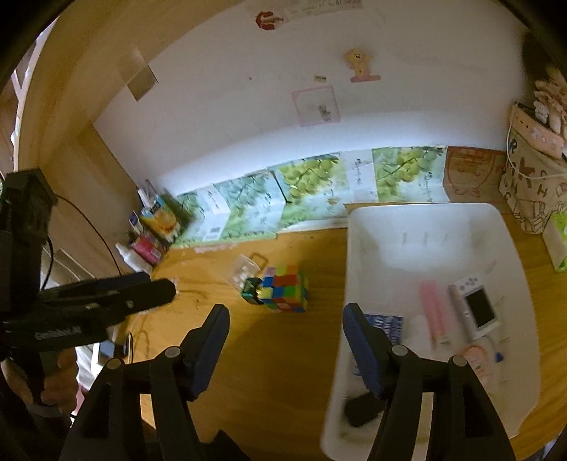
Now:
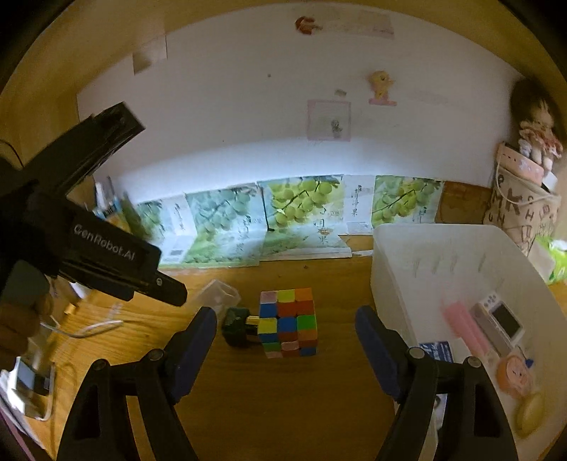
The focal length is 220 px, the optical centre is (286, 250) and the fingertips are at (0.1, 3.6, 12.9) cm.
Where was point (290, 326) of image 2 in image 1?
[279, 293]
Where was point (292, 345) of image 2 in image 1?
[285, 305]
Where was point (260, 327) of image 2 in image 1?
[260, 294]
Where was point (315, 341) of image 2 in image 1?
[300, 303]
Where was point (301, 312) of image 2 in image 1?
[288, 283]
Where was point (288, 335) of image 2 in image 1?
[279, 299]
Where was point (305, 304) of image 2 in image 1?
[291, 277]
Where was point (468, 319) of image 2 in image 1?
[438, 300]
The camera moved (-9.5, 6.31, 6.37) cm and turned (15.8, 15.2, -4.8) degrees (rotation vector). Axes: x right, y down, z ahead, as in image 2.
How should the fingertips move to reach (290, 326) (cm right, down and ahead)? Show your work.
In image 1: (279, 293)
Lens distortion: small
Without the rotation = (279, 293) rotated by (-15.8, -15.2, 4.8) degrees = (207, 362)
Parallax in x = 207 - 290 = -83 px
Pixels from centre = 207 - 286 = -79 px
Depth = (focal length * move right - pixels from centre * move ahead) / parallax = (220 * (-9.5) - (-79) * 6.37) / (-83) = (-2090 - (-503.23)) / (-83) = -1586.77 / (-83) = 19.1 cm
Right of the camera ~ 0.3 cm
Down from the camera ~ 6.9 cm
From the fingertips = (right, down, depth) - fingertips = (0.3, 6.9, 19.1) - (0.1, 3.6, 12.9) = (0.2, 3.3, 6.2) cm
Would closing now pinch that exact spot? no
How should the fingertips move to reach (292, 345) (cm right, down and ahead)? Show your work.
In image 1: (285, 305)
Lens distortion: small
Without the rotation = (285, 305) rotated by (-15.8, -15.2, 4.8) degrees = (213, 378)
Parallax in x = 213 - 292 = -79 px
Pixels from centre = 213 - 286 = -73 px
Depth = (focal length * move right - pixels from centre * move ahead) / parallax = (220 * (-9.5) - (-73) * 6.37) / (-79) = (-2090 - (-465.01)) / (-79) = -1624.99 / (-79) = 20.6 cm
Right of the camera ~ 0.5 cm
Down from the camera ~ 9.5 cm
From the fingertips = (right, down, depth) - fingertips = (0.5, 9.5, 20.6) - (0.1, 3.6, 12.9) = (0.4, 5.9, 7.7) cm
Would closing now pinch that exact spot? no
